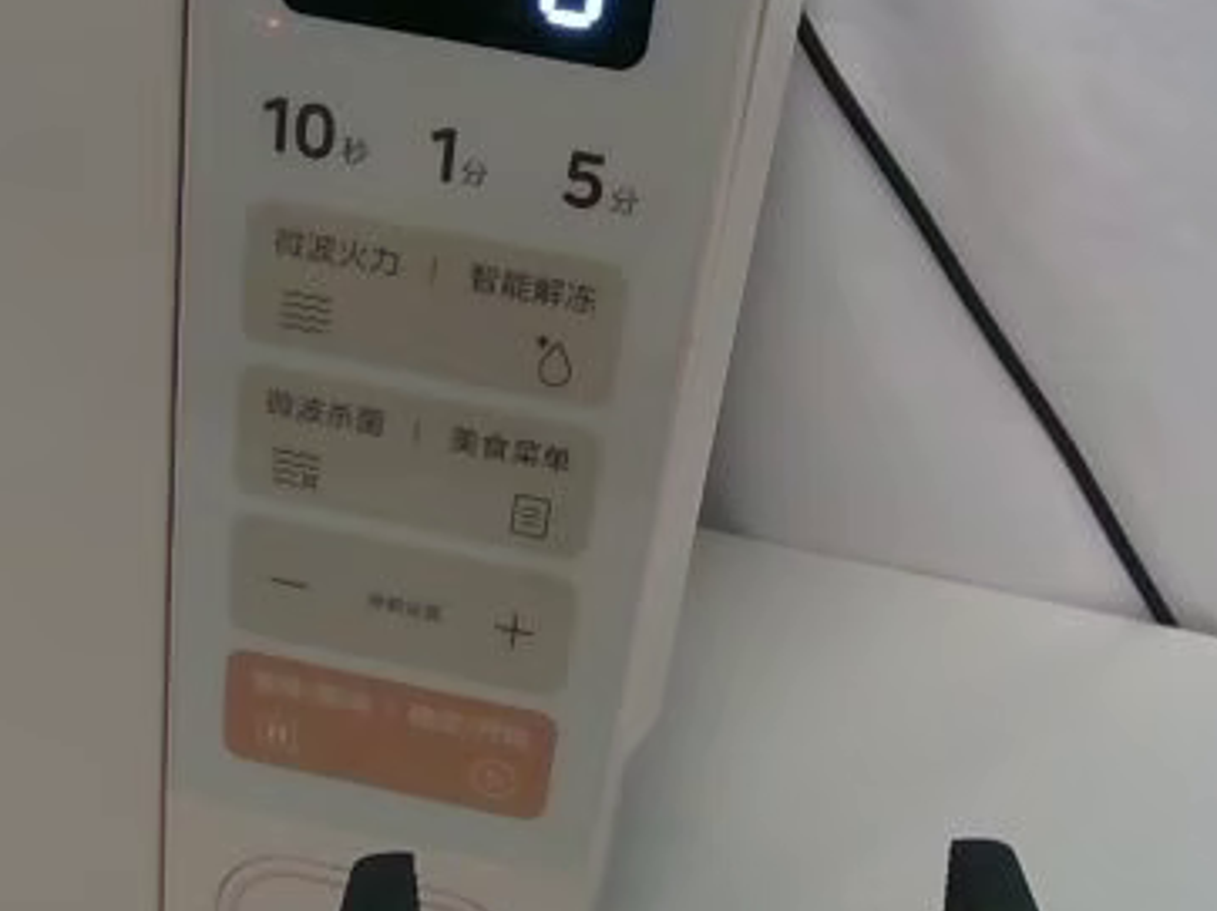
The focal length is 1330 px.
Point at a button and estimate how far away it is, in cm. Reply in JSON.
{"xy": [327, 589], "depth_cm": 22.7}
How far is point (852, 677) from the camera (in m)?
0.433
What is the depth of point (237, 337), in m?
0.211
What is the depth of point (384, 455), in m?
0.216
